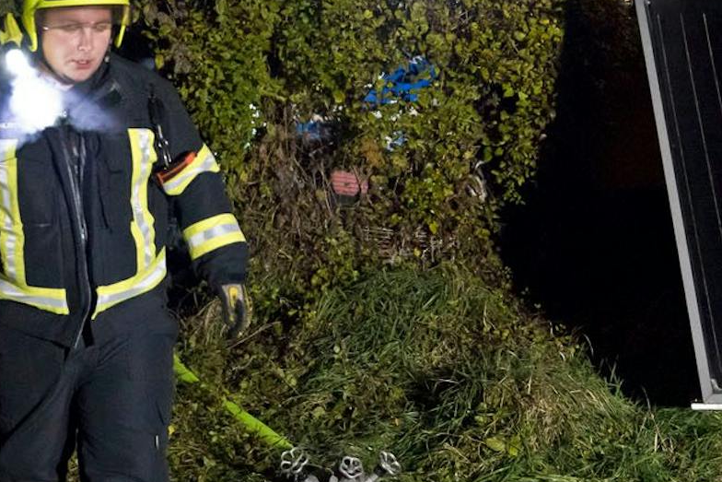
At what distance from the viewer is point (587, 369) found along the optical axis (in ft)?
18.0

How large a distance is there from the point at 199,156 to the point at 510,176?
9.76ft

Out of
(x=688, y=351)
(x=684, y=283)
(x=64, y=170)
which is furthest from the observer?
(x=688, y=351)

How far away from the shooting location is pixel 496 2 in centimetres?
640

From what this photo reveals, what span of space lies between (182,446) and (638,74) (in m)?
3.18

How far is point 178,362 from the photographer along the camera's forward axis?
5674 mm

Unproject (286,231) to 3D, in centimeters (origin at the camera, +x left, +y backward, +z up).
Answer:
(40, -662, 5)

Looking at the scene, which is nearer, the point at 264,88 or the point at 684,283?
the point at 684,283

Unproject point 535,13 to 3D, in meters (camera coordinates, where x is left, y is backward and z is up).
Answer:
(-0.91, -6.42, 1.18)

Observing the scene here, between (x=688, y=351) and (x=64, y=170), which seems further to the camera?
(x=688, y=351)

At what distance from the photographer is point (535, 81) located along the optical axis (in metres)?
6.39

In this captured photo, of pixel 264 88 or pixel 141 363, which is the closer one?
pixel 141 363

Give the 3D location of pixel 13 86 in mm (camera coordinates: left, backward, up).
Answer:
(1020, -3610, 454)

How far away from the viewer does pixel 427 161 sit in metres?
6.49

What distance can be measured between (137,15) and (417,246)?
194cm

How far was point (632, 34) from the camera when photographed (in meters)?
6.58

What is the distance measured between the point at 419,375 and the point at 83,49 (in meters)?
2.60

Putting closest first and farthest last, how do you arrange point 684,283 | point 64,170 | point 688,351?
point 64,170 < point 684,283 < point 688,351

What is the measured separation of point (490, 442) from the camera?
188 inches

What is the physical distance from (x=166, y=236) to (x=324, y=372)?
75.9 inches

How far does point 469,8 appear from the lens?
21.1 ft

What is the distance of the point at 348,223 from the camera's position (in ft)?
21.8

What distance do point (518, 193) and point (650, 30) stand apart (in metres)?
1.54
